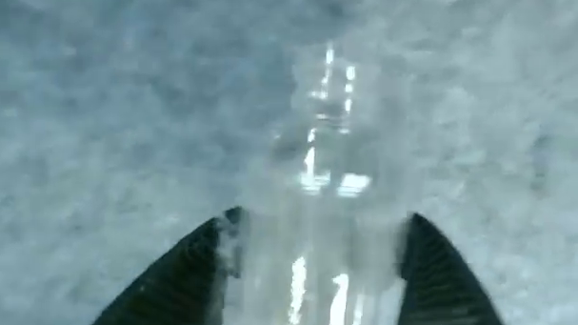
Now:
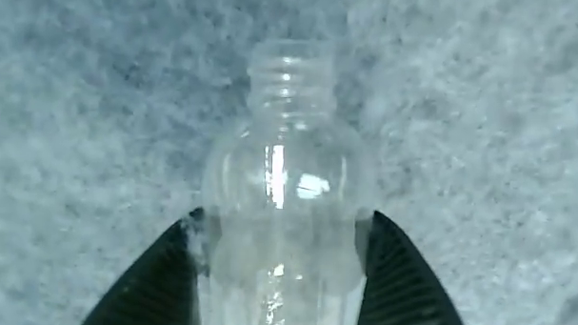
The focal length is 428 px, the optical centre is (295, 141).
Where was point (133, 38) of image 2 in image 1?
out of view
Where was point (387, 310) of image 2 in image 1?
on the gripper
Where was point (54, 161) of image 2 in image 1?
[241, 130]
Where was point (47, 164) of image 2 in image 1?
[232, 135]
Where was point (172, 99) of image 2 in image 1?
[383, 31]
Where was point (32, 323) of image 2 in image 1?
hidden
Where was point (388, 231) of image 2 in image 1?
on the gripper
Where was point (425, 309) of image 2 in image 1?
on the gripper
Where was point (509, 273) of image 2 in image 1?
out of view
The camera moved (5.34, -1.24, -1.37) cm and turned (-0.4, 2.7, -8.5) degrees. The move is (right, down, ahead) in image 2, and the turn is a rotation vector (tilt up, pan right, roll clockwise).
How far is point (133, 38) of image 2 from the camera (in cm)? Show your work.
Same point in image 1: out of view, so can't triangulate
Depth by eye ~ 11.0 cm
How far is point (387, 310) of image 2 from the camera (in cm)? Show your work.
Same point in image 1: it moves with the camera, so can't triangulate
Depth by eye ~ 8.7 cm
